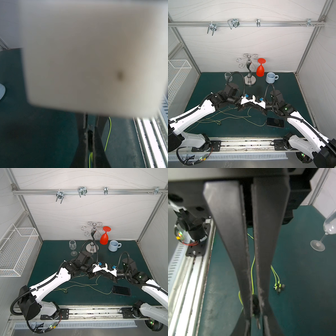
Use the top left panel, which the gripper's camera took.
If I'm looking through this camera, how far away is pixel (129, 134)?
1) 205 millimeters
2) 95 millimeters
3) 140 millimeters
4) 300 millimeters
4
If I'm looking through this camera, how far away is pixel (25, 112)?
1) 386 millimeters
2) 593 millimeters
1
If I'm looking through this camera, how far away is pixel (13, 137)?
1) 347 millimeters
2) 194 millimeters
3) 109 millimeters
1
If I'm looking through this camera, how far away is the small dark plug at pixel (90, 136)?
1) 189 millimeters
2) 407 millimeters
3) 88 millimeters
3
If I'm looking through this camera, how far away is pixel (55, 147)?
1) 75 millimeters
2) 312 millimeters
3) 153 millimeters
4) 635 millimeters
2
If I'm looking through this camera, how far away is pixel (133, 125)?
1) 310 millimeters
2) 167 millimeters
1
